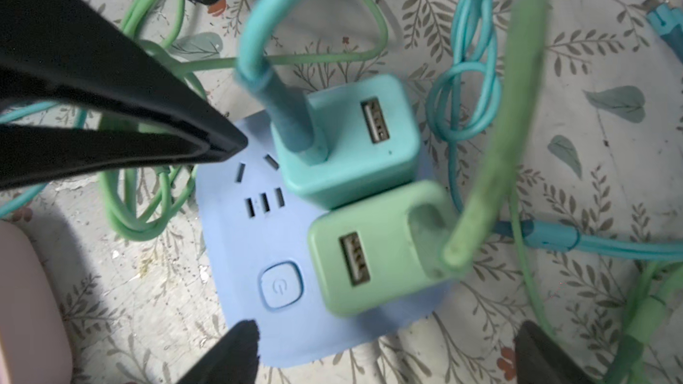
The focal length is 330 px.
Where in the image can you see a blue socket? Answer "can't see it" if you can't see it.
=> (239, 253)
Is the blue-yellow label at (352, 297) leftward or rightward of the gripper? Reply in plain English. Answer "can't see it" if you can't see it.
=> can't see it
